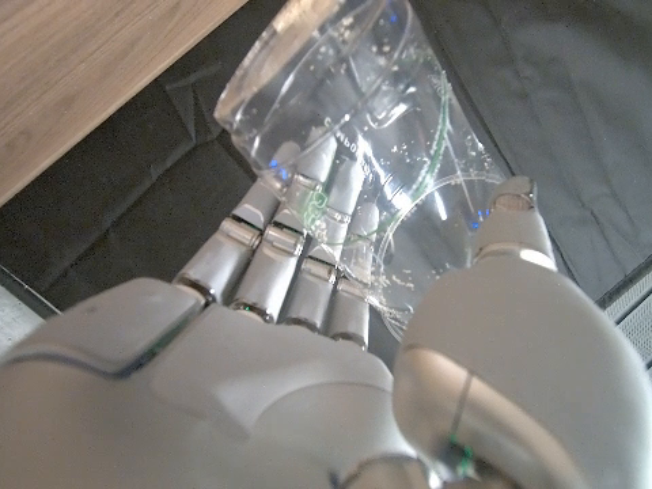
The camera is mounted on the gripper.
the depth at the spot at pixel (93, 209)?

I'd say 507 millimetres.

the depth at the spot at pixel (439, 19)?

I'd say 521 millimetres.

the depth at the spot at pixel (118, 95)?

I'd say 444 millimetres.

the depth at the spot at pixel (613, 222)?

I'd say 615 millimetres.

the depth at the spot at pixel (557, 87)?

I'd say 560 millimetres.

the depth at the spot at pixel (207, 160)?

I'd say 517 millimetres.

